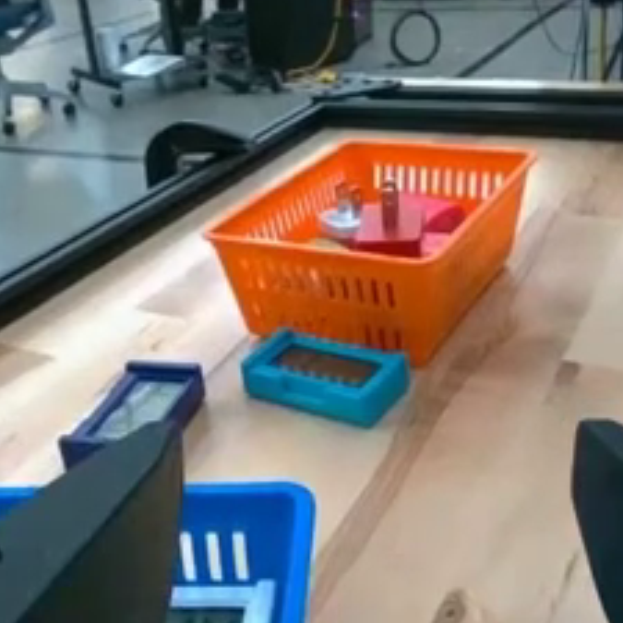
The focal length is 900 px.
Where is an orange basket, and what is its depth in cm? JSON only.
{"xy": [383, 303], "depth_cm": 37.8}
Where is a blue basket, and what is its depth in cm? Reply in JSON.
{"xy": [267, 510], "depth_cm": 23.3}
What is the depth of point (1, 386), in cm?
41.5
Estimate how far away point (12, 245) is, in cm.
299.8
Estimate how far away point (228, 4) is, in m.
4.824
